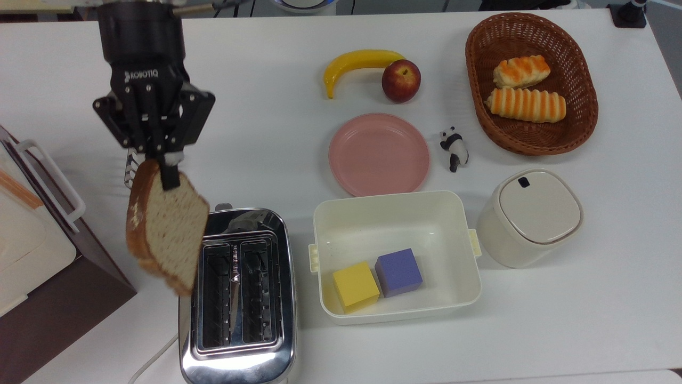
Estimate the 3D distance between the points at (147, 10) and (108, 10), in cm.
3.3
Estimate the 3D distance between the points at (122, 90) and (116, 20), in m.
0.065
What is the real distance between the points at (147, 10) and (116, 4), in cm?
4.1
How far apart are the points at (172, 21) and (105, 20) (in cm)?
5.7
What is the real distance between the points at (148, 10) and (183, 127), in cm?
10.7
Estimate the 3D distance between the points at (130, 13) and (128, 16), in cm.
0.3
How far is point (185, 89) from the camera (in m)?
0.449
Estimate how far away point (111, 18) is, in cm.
42.2
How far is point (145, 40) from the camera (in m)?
0.426
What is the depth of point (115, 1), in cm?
43.9
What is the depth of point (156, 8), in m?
0.427
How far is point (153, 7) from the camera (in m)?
0.425
